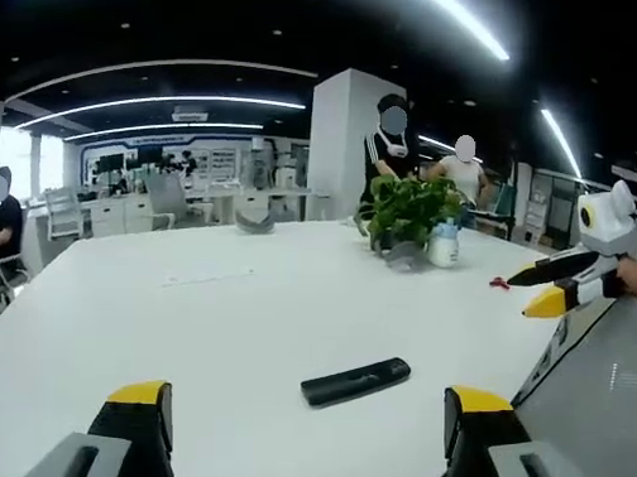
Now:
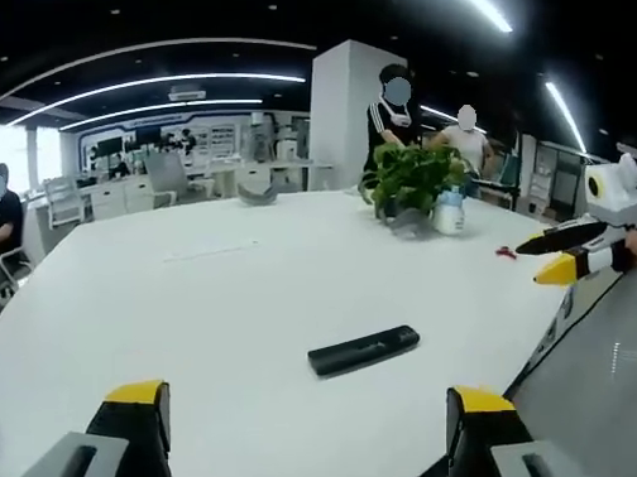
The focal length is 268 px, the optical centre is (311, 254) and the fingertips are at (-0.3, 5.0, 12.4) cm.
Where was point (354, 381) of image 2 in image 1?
[347, 411]
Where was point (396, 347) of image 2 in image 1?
[388, 379]
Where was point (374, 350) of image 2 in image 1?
[366, 381]
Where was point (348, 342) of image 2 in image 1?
[340, 373]
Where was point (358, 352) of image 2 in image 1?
[350, 383]
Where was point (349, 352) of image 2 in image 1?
[341, 383]
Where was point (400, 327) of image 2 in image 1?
[391, 359]
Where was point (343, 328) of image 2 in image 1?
[334, 358]
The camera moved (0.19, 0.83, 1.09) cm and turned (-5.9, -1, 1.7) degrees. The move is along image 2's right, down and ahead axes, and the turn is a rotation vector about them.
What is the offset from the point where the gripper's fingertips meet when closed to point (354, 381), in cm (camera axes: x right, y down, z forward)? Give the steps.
In image 1: (347, 411)
Lens distortion: too large to triangulate
Depth ≈ 28.3 cm
Right of the camera ≈ 5.0 cm
Down from the camera ≈ 14.8 cm
From the fingertips = (right, down, depth) - fingertips = (5.0, 14.8, 28.3) - (-0.3, 5.0, 12.4) = (5.3, 9.8, 15.9) cm
Between the fingers? no
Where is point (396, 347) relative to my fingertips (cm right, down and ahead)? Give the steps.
In image 1: (388, 379)
Lens distortion: too large to triangulate
Depth ≈ 31.8 cm
Right of the camera ≈ 11.0 cm
Down from the camera ≈ 12.0 cm
From the fingertips = (right, down, depth) - fingertips = (11.0, 12.0, 31.8) - (-0.3, 5.0, 12.4) = (11.3, 7.0, 19.4) cm
Between the fingers? no
